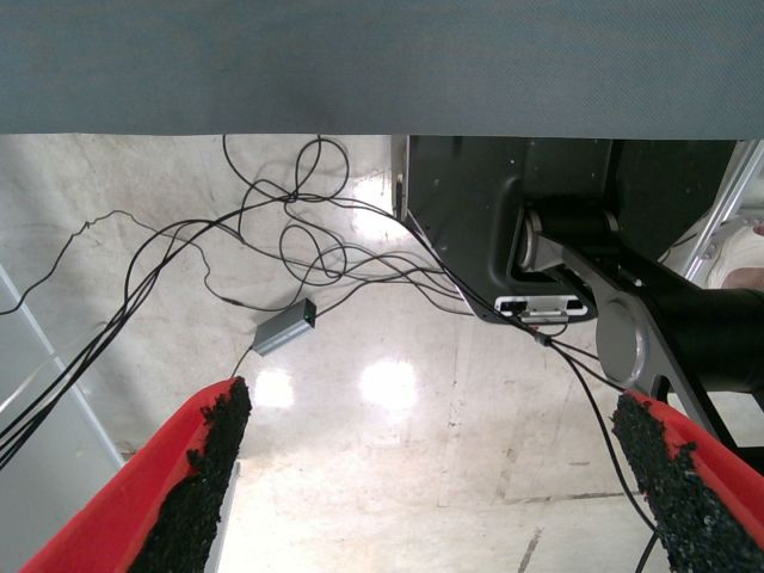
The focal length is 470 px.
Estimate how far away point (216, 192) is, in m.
1.195
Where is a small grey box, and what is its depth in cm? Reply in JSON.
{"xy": [293, 321], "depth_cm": 137.9}
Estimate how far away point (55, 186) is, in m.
1.170
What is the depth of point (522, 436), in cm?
200.5
